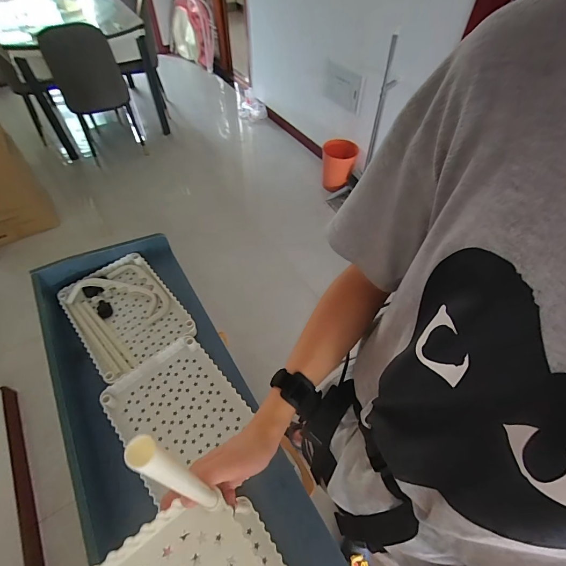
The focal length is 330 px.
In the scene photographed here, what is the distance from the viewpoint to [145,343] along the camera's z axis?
0.709 m

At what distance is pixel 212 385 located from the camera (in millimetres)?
655

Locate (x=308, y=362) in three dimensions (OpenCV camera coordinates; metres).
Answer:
(0.031, 0.098, 0.402)

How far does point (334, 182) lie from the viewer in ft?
7.743

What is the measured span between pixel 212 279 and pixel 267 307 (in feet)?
1.865

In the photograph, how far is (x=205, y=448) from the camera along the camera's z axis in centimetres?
58.9

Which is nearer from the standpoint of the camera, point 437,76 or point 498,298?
point 498,298

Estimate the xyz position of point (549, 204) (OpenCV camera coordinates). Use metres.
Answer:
(0.156, -0.046, 0.192)

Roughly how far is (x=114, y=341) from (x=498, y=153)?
2.424ft

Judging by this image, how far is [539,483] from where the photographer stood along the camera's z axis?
223 millimetres

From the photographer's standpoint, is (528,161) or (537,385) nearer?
(528,161)

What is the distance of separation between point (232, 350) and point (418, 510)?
54.13 inches

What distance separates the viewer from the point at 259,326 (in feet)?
5.784

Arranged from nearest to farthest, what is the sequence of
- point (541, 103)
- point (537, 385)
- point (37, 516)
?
point (541, 103)
point (537, 385)
point (37, 516)

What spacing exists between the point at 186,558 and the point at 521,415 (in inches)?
12.45

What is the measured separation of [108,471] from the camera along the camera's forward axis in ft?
1.989

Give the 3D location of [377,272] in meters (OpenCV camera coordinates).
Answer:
(0.113, -0.012, 0.391)

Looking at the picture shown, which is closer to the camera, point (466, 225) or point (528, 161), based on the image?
point (528, 161)

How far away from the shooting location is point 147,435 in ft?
1.966

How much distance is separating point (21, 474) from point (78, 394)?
115.4 centimetres

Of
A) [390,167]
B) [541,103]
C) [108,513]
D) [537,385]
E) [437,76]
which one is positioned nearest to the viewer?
[541,103]

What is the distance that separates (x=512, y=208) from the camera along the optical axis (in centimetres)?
20.9

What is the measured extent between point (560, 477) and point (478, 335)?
0.098 metres
